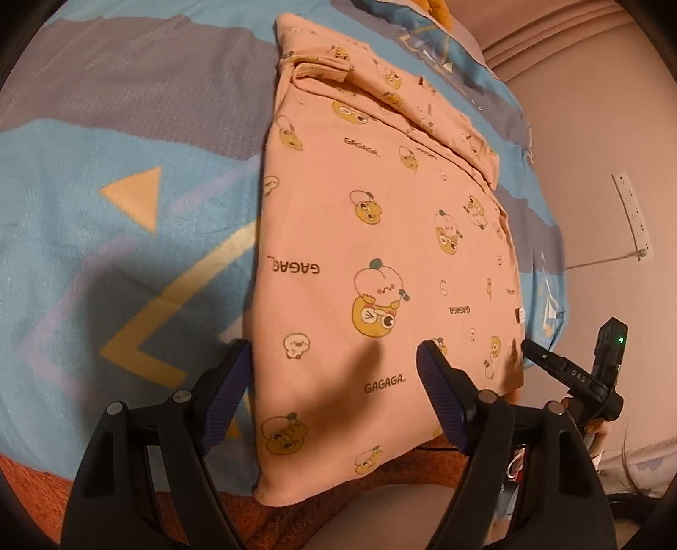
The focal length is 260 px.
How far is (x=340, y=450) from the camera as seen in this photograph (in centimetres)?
12.4

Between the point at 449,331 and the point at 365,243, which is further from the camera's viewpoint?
the point at 449,331

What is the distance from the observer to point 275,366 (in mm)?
110

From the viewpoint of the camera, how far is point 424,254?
0.624 ft

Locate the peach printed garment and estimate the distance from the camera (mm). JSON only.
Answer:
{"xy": [380, 237], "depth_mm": 166}

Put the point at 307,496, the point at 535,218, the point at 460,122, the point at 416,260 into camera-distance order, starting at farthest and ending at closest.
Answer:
the point at 535,218 > the point at 460,122 > the point at 416,260 > the point at 307,496

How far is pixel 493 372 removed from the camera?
233 millimetres

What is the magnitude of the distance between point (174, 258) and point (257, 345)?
0.05 metres

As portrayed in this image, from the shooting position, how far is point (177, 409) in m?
0.06

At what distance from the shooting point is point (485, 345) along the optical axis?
22.4 cm

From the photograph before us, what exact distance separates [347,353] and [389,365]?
0.03 meters

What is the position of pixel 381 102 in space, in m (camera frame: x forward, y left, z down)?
(0.219, -0.043, -0.178)

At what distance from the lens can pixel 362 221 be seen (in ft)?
0.53

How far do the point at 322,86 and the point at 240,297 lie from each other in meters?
0.18

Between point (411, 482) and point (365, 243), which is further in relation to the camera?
point (411, 482)

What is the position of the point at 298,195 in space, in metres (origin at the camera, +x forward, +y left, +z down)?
(0.137, 0.023, -0.045)

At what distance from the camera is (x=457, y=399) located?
72mm

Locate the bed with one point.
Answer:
(105, 220)

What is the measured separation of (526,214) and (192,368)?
1.843 feet
